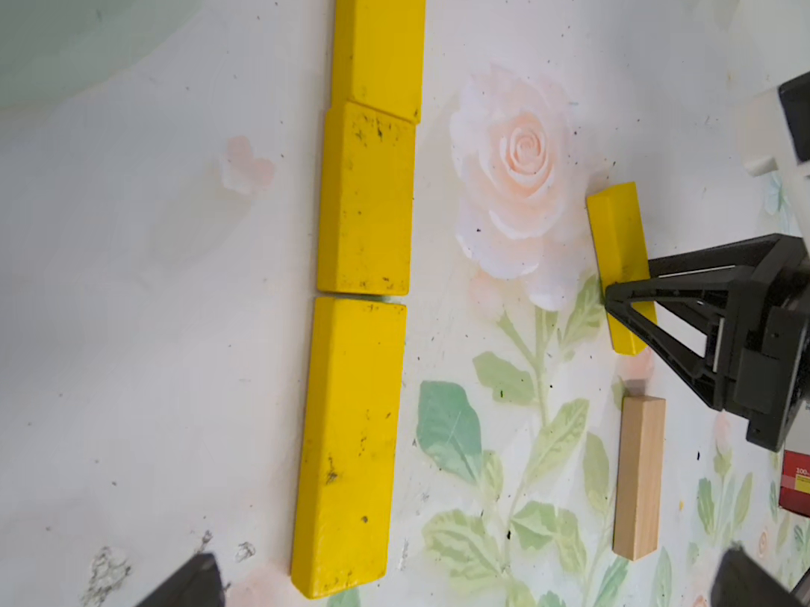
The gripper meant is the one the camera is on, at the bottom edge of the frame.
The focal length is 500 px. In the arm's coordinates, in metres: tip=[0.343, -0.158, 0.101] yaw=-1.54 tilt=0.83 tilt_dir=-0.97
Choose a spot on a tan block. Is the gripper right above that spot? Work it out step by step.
Tan block: at (639, 479)
Going straight down, the gripper lands at: (286, 455)
Offset right in the picture ~ 0.201 m
Offset up in the picture ~ -0.059 m
Picture right, in the arm's axes = (cos(yaw), sin(yaw)) = (cos(-1.54), sin(-1.54)) = (0.031, -1.000)
Picture up, in the arm's axes = (-sin(yaw), cos(yaw)) = (1.000, 0.031)
Move = offset right * picture right + offset up * picture up = 0.201 * (0.031, -1.000) + (-0.059) * (1.000, 0.031) = (-0.053, -0.203) m
New position = tip + move = (0.343, -0.158) + (-0.053, -0.203) = (0.290, -0.361) m
Distance to move = sqrt((-0.053)**2 + (-0.203)**2) = 0.210 m
Lined up (within 0.02 m)? 0.210 >= 0.02, so no
